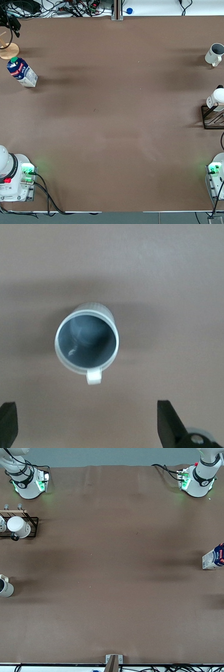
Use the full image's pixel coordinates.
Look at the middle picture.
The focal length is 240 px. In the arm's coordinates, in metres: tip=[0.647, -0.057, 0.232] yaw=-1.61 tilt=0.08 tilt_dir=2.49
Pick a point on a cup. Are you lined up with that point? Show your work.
Cup: pixel (87, 341)
Where the gripper would land: (101, 329)
Offset right in the image ≈ -0.024 m
Offset up in the image ≈ -0.022 m
Image right, in the arm's axes = (cos(yaw), sin(yaw)) = (cos(-1.61), sin(-1.61)) = (-0.039, -0.999)
Image up, in the arm's axes = (-sin(yaw), cos(yaw)) = (0.999, -0.039)
Move = offset right × image right + offset up × image up = -0.024 × (-0.039, -0.999) + (-0.022) × (0.999, -0.039) = (-0.021, 0.025) m
Target = tip + move = (0.647, -0.057) + (-0.021, 0.025) = (0.626, -0.032) m
Distance to move = √((-0.021)² + 0.025²) = 0.033 m
Lined up (within 0.02 m)? 0.033 ≥ 0.02, so no
